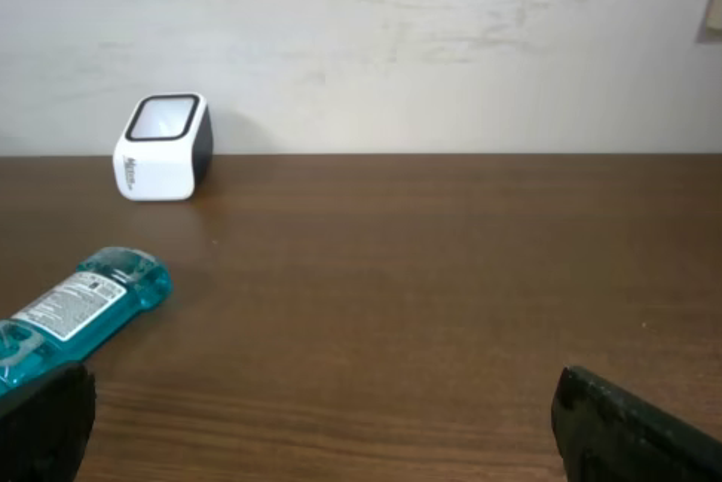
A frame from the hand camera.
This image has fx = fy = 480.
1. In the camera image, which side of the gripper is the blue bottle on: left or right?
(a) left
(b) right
(a)
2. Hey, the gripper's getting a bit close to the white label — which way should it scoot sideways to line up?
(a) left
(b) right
(a)
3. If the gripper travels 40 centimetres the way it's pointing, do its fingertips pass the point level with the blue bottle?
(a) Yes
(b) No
(a)
